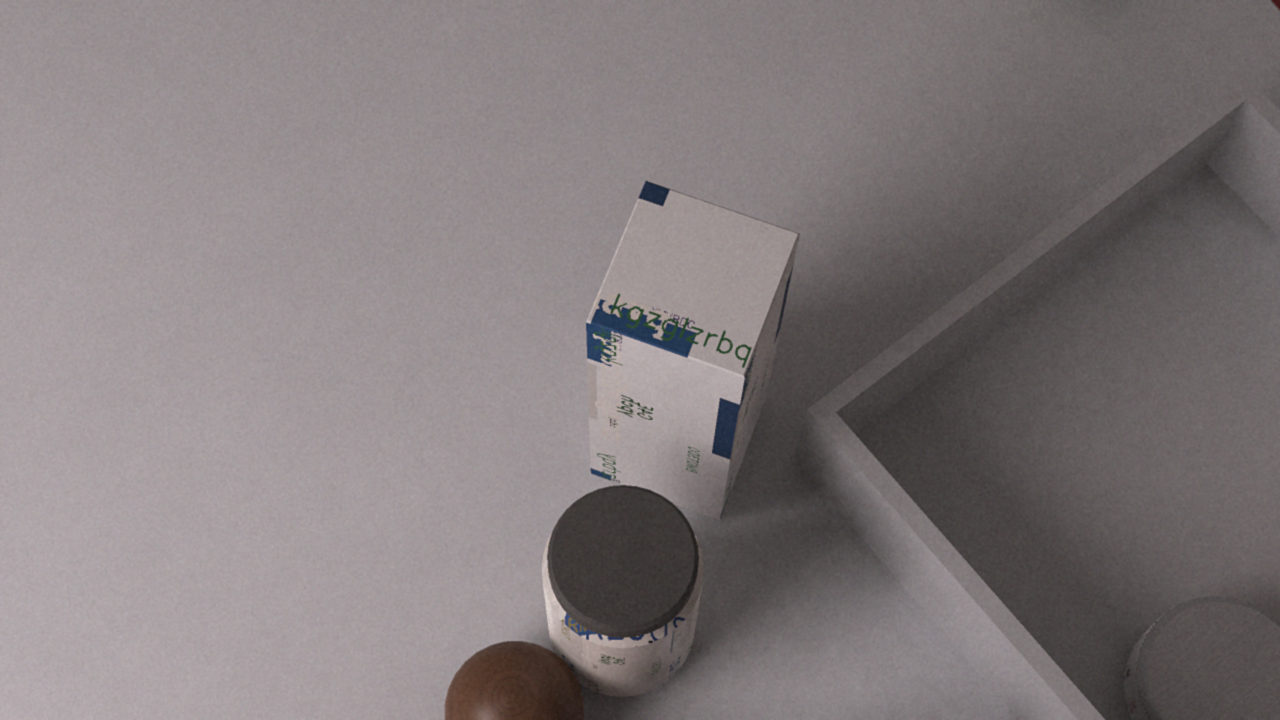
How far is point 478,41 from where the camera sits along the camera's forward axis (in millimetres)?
1110

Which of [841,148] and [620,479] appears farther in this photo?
[841,148]

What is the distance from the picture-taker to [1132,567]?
0.998 meters

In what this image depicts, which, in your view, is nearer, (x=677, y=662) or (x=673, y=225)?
(x=673, y=225)

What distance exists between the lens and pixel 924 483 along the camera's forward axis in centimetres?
101.3

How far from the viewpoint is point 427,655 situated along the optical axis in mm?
979

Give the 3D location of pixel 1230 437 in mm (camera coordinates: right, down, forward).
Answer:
(309, 41, 1024)

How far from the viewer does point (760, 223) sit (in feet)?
2.766

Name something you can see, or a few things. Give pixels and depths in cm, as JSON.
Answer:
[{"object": "jar", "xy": [622, 589], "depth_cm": 85.9}]

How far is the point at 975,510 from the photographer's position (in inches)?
39.68

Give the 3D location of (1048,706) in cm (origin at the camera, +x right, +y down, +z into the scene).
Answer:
(19.2, 16.3, 92.0)

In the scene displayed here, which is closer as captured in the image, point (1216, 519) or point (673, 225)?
point (673, 225)

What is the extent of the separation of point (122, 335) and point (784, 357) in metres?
0.352

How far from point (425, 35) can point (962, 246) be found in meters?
0.325

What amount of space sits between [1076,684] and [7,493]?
552 millimetres

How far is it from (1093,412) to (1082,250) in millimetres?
87

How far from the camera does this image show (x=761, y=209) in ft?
3.521

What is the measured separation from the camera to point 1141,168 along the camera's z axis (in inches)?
39.42
